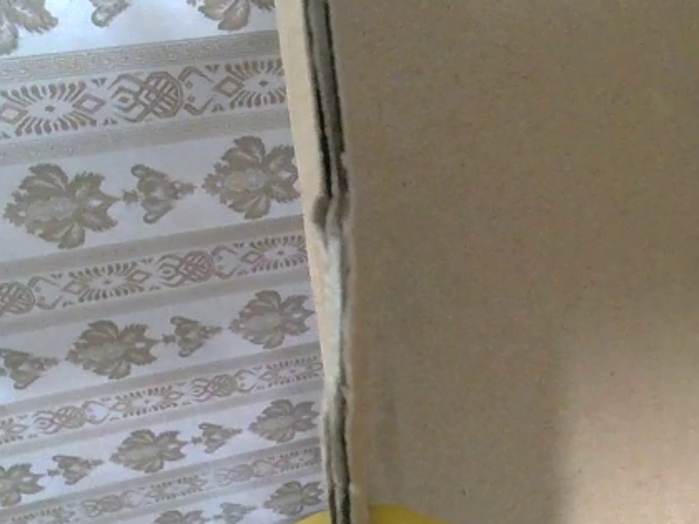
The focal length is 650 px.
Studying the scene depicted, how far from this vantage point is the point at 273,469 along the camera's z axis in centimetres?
69.8

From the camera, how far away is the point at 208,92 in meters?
0.430

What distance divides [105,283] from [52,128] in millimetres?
129

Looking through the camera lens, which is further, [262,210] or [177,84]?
[262,210]

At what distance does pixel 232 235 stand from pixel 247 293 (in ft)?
0.197

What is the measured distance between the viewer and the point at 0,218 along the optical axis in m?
0.444

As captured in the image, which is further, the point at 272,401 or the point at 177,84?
the point at 272,401

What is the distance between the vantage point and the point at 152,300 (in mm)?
519

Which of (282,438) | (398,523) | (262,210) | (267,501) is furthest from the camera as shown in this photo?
(267,501)

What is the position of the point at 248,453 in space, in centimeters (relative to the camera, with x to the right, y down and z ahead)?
(-10.5, 20.0, 67.0)

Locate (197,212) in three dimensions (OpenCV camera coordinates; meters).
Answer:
(-0.112, -0.036, 0.482)

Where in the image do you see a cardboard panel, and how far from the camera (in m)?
(601, 228), 0.108 m

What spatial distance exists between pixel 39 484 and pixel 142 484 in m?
0.096

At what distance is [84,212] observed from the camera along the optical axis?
0.457 metres

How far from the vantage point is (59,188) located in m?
0.442

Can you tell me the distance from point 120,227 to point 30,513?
0.353m

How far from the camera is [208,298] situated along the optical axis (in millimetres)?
533

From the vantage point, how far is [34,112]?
16.05 inches
